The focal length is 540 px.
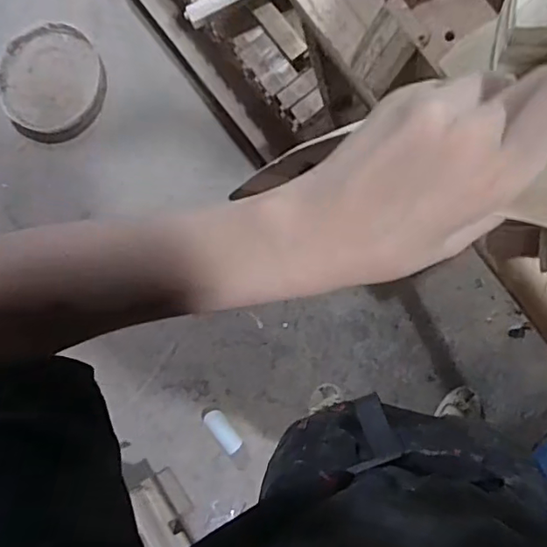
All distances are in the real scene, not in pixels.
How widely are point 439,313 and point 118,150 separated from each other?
104.6 centimetres

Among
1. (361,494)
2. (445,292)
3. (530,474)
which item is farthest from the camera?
(445,292)

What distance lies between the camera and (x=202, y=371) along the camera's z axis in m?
1.48

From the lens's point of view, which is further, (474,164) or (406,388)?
(406,388)

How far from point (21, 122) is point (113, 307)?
5.394ft

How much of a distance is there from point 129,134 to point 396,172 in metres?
1.59

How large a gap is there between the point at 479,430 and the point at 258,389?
33.86 inches

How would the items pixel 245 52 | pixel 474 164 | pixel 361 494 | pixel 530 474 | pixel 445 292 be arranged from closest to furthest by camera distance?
pixel 474 164
pixel 361 494
pixel 530 474
pixel 245 52
pixel 445 292

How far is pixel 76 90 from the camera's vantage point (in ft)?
5.42

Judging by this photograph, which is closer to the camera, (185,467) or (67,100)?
(185,467)

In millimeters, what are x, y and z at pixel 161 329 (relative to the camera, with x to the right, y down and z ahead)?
(-293, 152, 1444)

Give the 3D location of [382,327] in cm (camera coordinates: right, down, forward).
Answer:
(28.1, 14.1, 136.3)

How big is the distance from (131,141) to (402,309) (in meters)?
0.94

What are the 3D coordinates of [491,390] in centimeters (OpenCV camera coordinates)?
(55.5, 29.8, 130.5)

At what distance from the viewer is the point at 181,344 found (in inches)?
57.78

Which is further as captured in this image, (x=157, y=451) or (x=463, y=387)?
(x=157, y=451)

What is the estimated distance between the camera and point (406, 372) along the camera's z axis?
4.392 feet

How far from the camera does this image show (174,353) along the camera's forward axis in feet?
4.80

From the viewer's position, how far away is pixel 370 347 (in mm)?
1361

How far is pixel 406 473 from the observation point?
0.41m

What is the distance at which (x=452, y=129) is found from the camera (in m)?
0.20

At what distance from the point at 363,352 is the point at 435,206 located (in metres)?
1.20

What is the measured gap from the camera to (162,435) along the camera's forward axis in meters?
1.47
